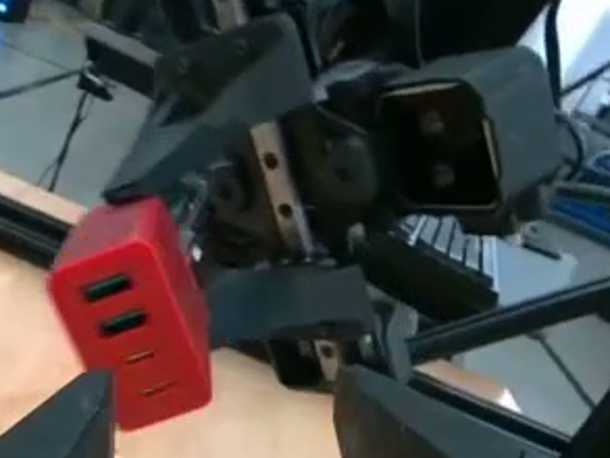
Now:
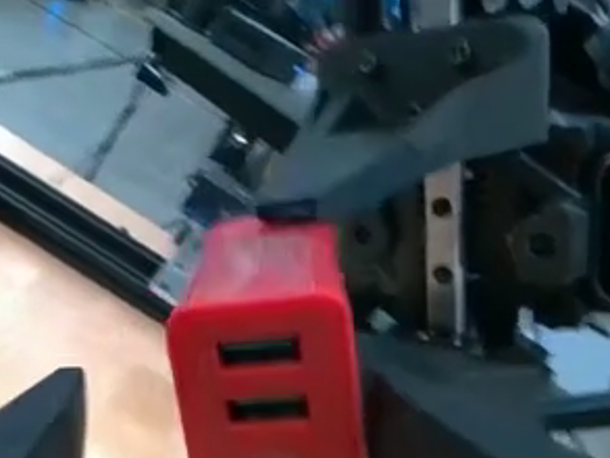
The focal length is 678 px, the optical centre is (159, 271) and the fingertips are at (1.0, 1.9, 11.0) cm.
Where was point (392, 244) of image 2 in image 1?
[249, 195]
